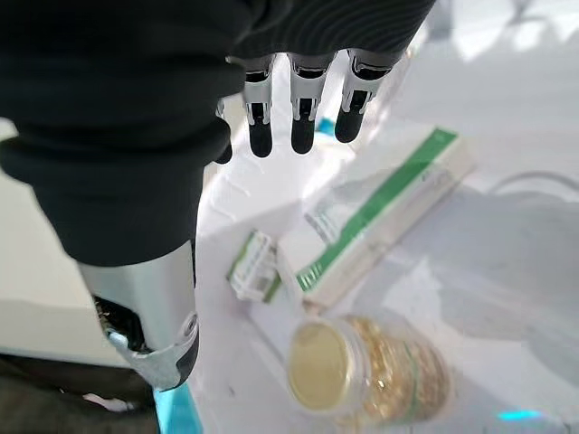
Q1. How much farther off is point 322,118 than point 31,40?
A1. 0.291 m.

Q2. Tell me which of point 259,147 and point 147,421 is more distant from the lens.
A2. Point 147,421.

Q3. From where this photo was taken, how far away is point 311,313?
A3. 0.249 m.

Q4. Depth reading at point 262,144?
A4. 0.160 m.

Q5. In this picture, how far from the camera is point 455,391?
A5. 0.156 m.

